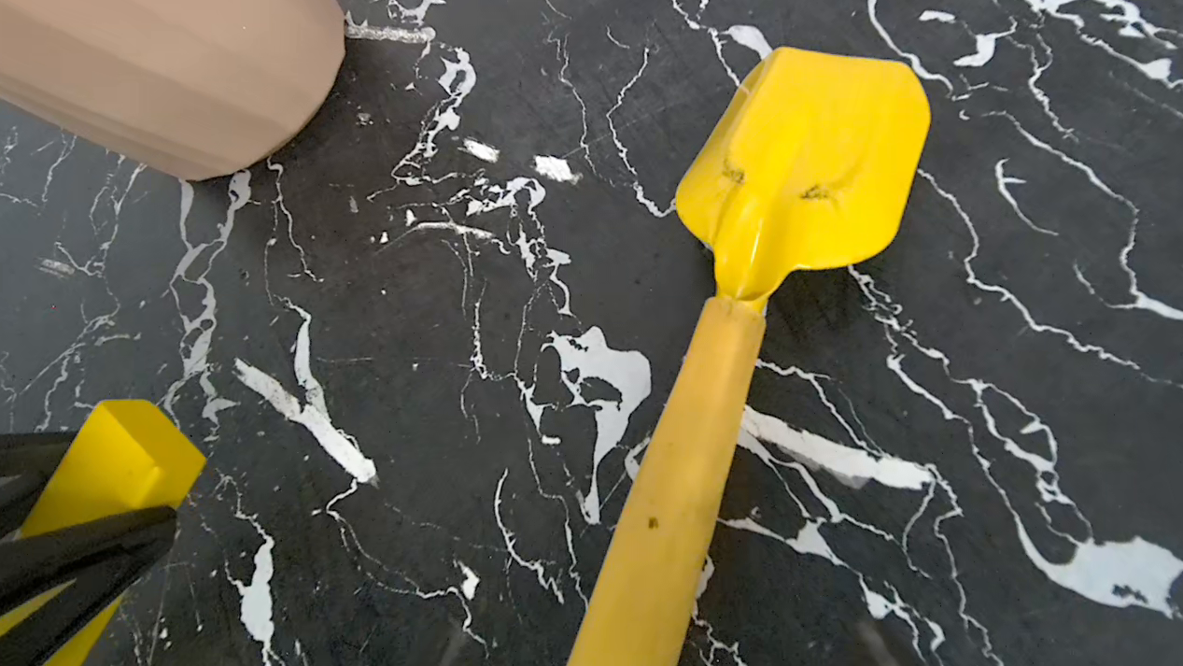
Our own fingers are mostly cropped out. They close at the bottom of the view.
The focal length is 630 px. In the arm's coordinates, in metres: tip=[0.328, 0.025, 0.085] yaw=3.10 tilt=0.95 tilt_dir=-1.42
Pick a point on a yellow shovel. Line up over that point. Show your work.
Yellow shovel: pixel (802, 162)
Going straight down, the gripper lands at: (740, 642)
Error right in the image ≈ 0.027 m
Error up in the image ≈ 0.115 m
Image right, in the arm's axes = (cos(yaw), sin(yaw)) = (cos(3.10), sin(3.10)) = (-0.999, 0.042)
Image up, in the arm's axes = (-sin(yaw), cos(yaw)) = (-0.042, -0.999)
Move = error right · image right + error up · image up = 0.027 · (-0.999, 0.042) + 0.115 · (-0.042, -0.999) = (-0.032, -0.114) m
Target = tip + move = (0.328, 0.025) + (-0.032, -0.114) = (0.296, -0.089) m
Length of the move = √((-0.032)² + (-0.114)²) = 0.118 m
Already lined up (within 0.02 m)? 0.118 ≥ 0.02, so no
